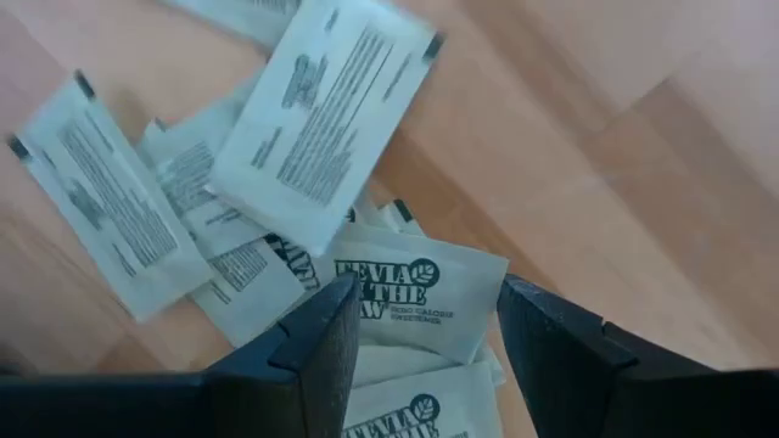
jaw alignment to the pale sachet at column 74, row 151: 102 mm left, 35 mm up
remaining stroke from the jaw tips to the pale sachet at column 74, row 151: 16 mm
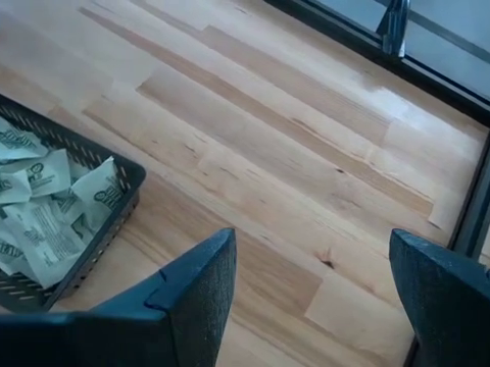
jaw alignment to the black basket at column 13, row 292: 183 mm left, 80 mm down
remaining stroke from the jaw tips to the black basket: 73 mm
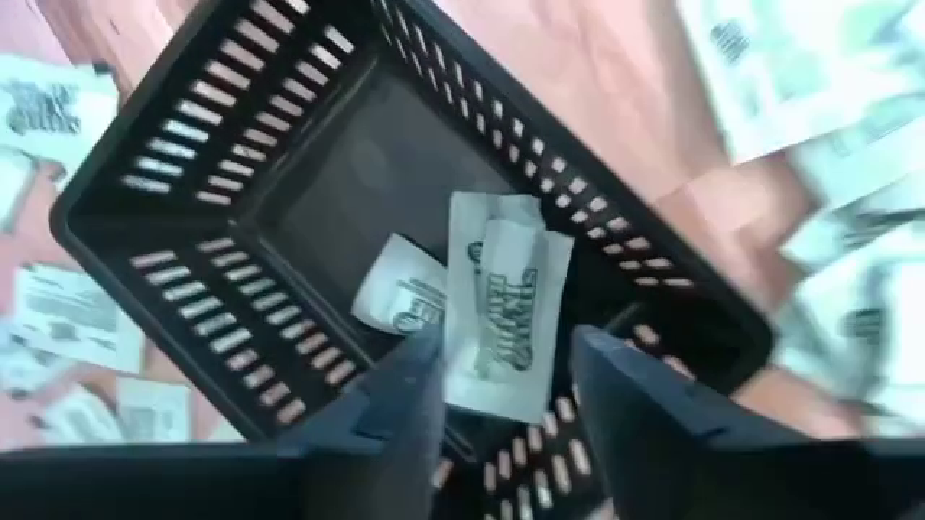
jaw alignment to the black basket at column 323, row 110: 63 mm left, 47 mm up
remaining stroke from the jaw tips to the black basket: 79 mm
